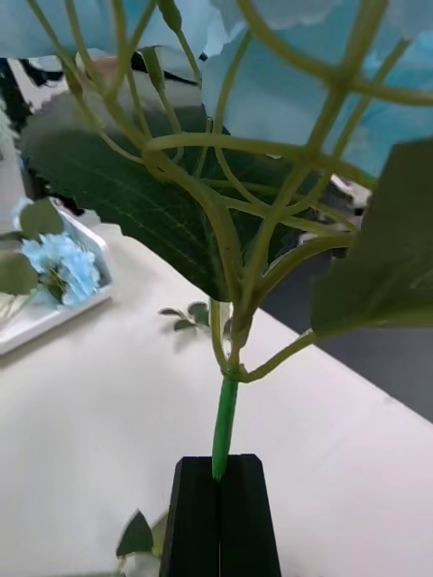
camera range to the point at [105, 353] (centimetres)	60.5
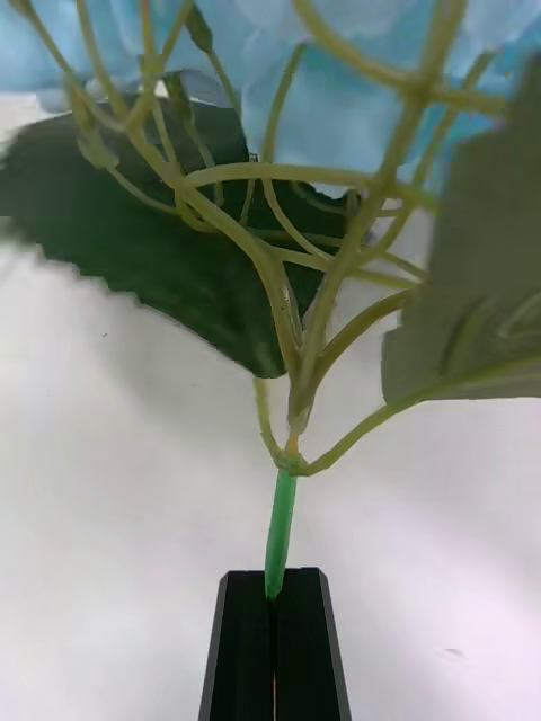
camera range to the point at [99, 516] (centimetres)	16.6
